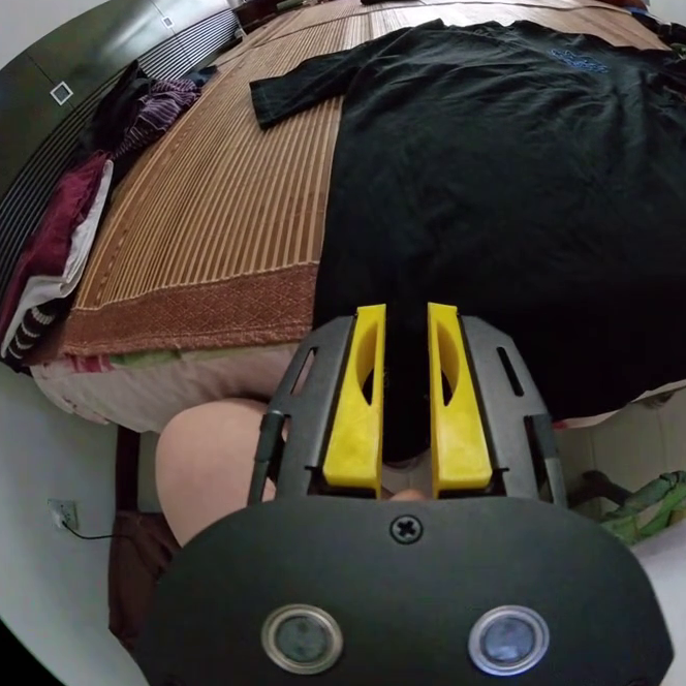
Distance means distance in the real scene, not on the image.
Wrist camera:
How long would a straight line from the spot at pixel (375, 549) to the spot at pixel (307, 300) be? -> ~19.6 cm.
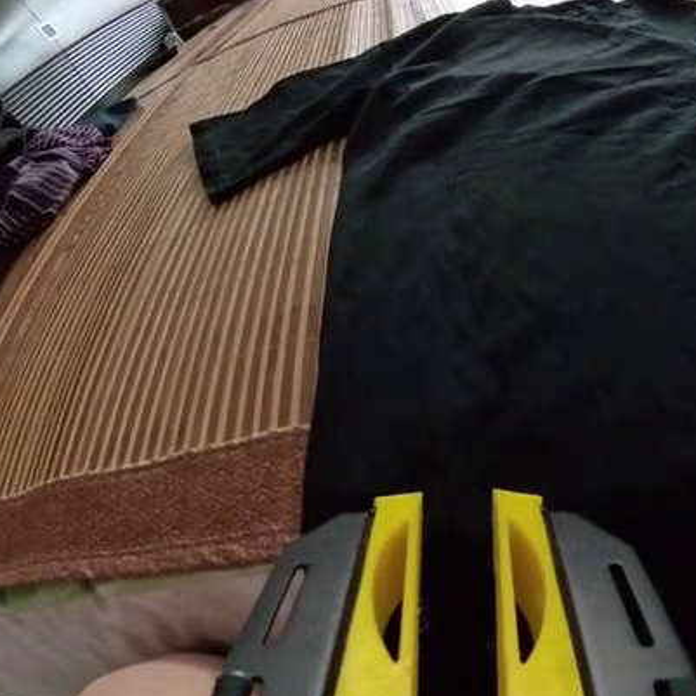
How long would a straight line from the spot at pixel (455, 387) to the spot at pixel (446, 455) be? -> ~3.6 cm.
